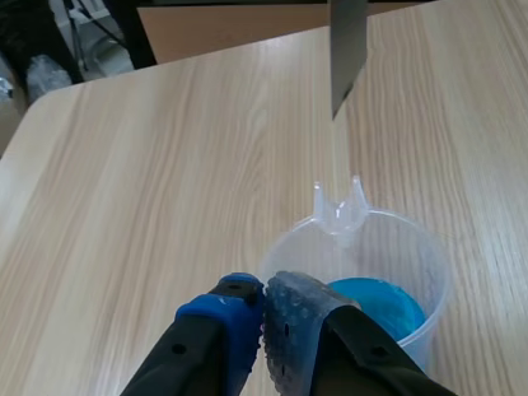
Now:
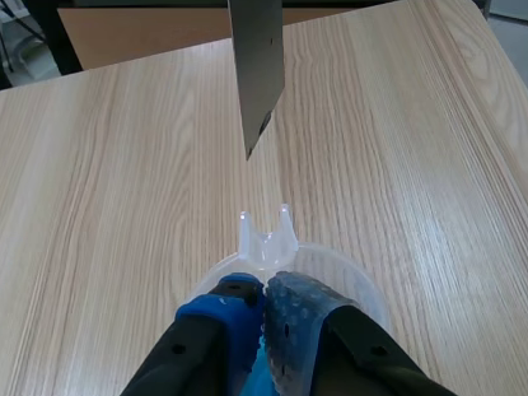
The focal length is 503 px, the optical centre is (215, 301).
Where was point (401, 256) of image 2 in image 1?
[466, 234]
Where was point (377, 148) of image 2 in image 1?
[446, 133]
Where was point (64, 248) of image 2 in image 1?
[144, 222]
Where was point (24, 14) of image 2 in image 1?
[102, 15]
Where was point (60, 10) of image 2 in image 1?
[140, 9]
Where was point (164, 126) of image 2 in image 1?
[239, 113]
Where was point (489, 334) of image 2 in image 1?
out of view
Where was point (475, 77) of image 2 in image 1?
out of view
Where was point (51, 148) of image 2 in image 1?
[133, 133]
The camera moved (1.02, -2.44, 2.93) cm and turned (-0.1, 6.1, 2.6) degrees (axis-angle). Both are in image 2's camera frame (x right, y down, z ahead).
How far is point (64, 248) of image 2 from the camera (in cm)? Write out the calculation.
In image 1: (144, 222)
Lens distortion: small
With the camera's turn undone = (144, 222) rotated by (0.1, -6.1, -2.6) degrees = (85, 224)
Parallax in y = 224 - 248 = -24 px
Pixels from centre = 224 - 301 = -77 px
Depth = (focal length * move down - pixels from centre * move ahead) / parallax = (503 * (-2.44) - (-77) * 2.93) / (-24) = (-1227.32 - (-225.61)) / (-24) = -1001.71 / (-24) = 41.7 cm
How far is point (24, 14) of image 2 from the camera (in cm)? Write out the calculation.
In image 1: (102, 15)
Lens distortion: small
With the camera's turn undone = (102, 15) rotated by (0.1, -6.1, -2.6) degrees = (30, 12)
Parallax in x = 30 - 24 = 6 px, too small to triangulate
Depth ~ 220.0 cm
